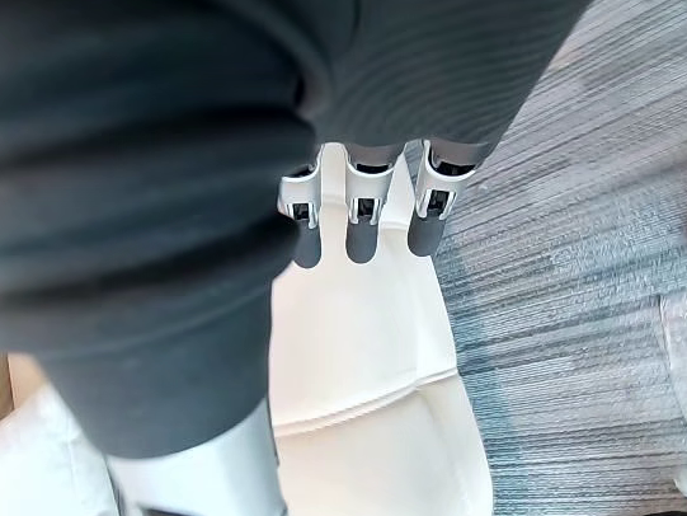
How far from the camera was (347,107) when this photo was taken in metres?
0.07

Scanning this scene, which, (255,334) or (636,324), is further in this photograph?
(636,324)

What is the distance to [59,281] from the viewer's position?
5.0 cm

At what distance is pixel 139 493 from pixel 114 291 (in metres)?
0.04

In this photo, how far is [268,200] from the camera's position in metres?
0.06

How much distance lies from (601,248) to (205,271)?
22.69 inches

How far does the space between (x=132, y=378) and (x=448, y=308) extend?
0.58 meters

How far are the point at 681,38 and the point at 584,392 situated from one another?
0.46 meters

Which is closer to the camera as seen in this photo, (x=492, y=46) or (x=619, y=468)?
(x=492, y=46)

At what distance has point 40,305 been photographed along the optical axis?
0.165ft

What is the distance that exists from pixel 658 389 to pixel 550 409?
12.8cm

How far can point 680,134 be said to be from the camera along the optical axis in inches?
18.78

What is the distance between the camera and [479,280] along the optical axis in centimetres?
58.0

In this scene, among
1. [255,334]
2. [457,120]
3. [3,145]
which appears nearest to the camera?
[3,145]

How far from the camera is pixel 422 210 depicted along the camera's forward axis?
15.8 cm

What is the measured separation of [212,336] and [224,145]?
3.0 cm

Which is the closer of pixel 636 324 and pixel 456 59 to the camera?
pixel 456 59

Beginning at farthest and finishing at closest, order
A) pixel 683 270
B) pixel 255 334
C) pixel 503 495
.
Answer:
1. pixel 503 495
2. pixel 683 270
3. pixel 255 334

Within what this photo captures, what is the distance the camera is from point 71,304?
2.01 inches

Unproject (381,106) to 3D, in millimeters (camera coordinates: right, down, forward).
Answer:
(7, -30, 78)

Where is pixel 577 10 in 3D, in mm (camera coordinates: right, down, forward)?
(40, -42, 70)

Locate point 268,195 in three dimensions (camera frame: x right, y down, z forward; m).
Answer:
(-0.012, -0.010, 0.062)

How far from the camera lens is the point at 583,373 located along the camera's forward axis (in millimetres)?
515
